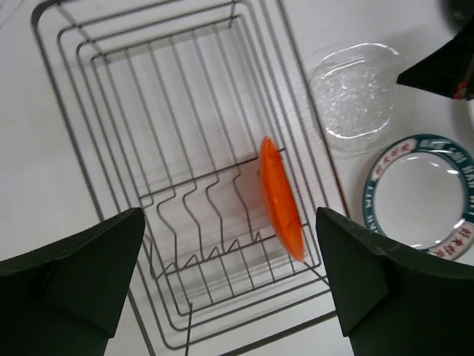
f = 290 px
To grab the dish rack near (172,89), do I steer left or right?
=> Left
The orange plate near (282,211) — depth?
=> About 30.2 cm
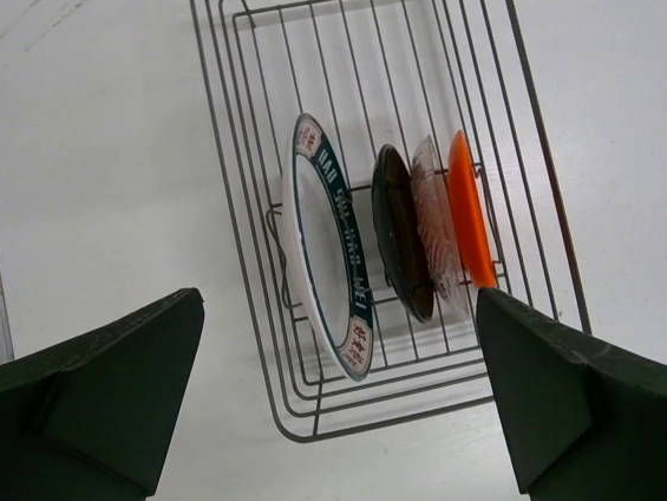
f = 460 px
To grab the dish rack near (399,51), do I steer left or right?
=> Right
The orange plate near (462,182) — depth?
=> About 33.2 cm
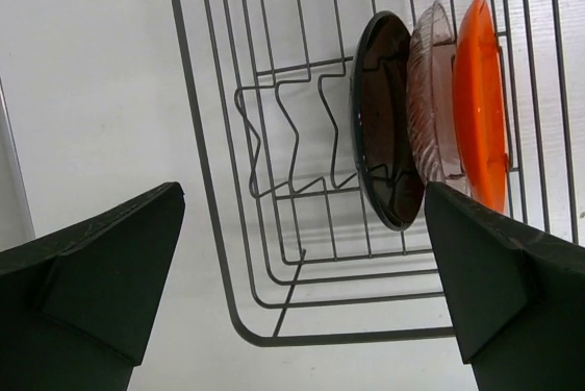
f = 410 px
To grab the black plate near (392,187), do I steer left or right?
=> Right
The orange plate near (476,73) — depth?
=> About 21.7 cm
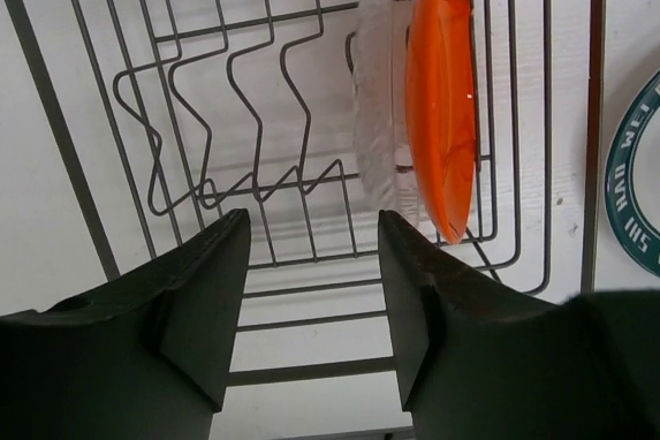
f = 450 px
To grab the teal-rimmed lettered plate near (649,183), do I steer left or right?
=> Right
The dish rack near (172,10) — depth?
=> About 29.7 cm
